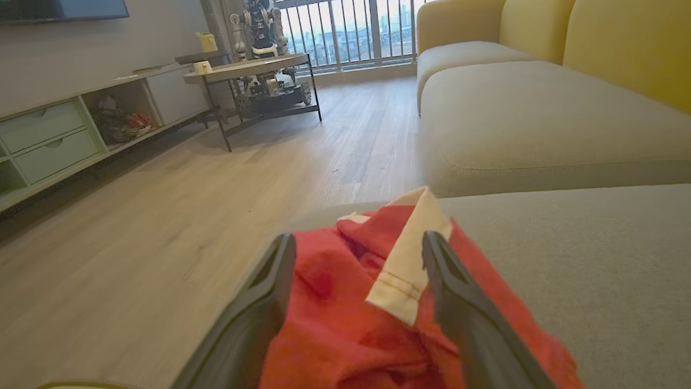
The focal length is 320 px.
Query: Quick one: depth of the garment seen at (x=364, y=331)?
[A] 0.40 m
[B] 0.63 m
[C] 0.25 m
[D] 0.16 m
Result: [D] 0.16 m
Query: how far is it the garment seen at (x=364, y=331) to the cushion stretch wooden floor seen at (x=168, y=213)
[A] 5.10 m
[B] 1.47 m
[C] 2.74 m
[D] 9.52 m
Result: [B] 1.47 m
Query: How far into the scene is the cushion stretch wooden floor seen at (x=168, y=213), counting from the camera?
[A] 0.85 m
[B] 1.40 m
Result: [B] 1.40 m
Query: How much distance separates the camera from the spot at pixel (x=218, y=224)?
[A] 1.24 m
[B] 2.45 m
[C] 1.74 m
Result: [A] 1.24 m
